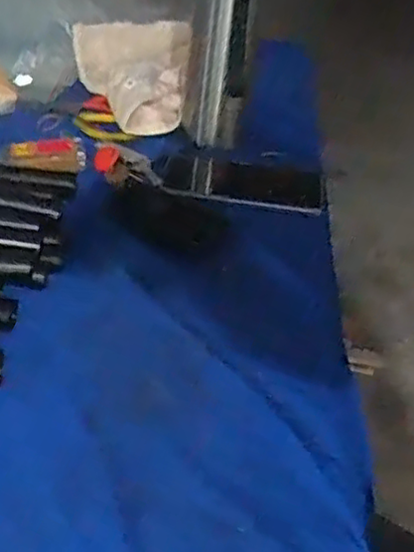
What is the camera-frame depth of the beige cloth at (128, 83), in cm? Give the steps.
Edge pixels: (73, 51), (190, 51)
Physical span across the view ≈ 14.4 cm
Span in pixels = 190 - 73 = 117 px
Focal length ≈ 660 px
Depth = focal length * physical span / span in pixels = 660 * 14.4 / 117 = 81.2 cm
